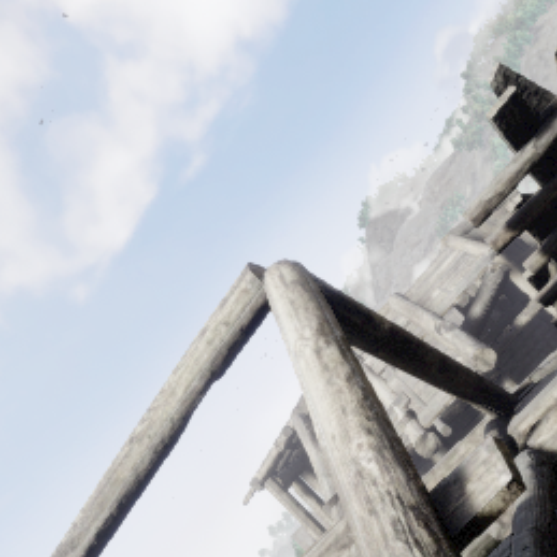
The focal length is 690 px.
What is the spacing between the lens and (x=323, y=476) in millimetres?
16538

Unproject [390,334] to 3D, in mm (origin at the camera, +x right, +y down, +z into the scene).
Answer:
(1300, 658, 7659)

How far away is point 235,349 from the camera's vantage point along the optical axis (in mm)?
6853

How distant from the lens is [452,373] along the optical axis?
28.3ft

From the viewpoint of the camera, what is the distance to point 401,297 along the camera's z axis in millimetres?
19559

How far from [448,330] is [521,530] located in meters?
12.1

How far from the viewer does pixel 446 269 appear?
62.9 feet

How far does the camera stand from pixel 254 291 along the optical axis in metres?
6.63

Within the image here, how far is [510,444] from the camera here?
8.20 meters

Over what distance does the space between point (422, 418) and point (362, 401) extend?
36.7ft

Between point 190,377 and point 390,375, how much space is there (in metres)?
11.5

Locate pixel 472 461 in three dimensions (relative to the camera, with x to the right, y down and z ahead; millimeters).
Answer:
(1083, 1020, 3633)

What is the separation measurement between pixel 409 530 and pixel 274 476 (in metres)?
18.7

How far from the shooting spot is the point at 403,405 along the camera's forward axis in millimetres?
15725

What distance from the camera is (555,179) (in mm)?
7409

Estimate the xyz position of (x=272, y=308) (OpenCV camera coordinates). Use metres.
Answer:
(-0.02, 0.30, 6.23)
